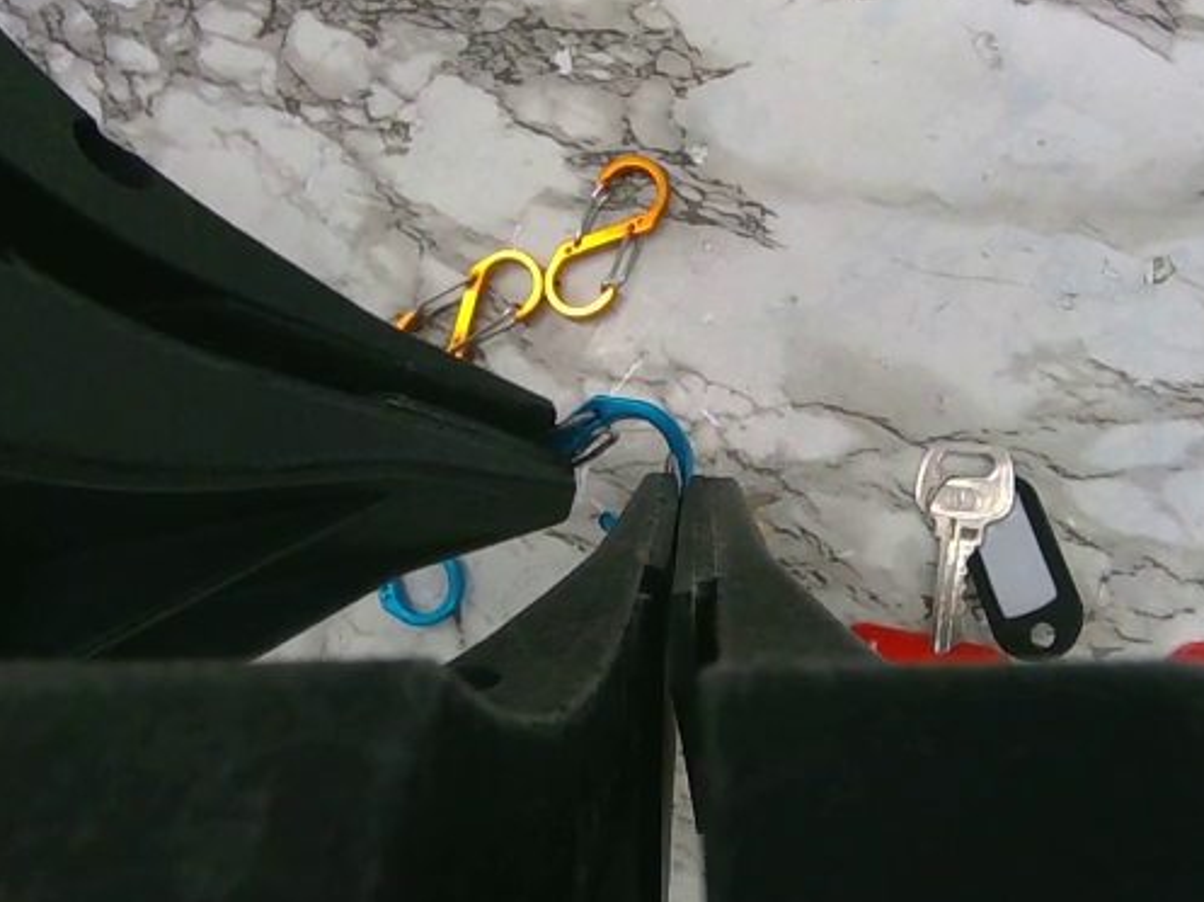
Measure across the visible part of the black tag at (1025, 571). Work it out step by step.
True size ≈ 2.1 cm
Opposite edges: (978, 591), (1061, 557)
Size in pixels = √((1061 − 978)² + (591 − 557)²) = 90 px
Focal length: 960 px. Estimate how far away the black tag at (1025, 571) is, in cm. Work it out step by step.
Distance from the camera = focal length × true size ÷ size in pixels = 960 × 2.1 ÷ 90 = 22.4 cm
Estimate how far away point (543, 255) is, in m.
0.282
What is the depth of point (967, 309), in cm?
25.6
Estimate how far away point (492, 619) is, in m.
0.261
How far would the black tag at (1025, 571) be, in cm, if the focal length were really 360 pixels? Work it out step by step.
Distance from the camera = focal length × true size ÷ size in pixels = 360 × 2.1 ÷ 90 = 8.4 cm
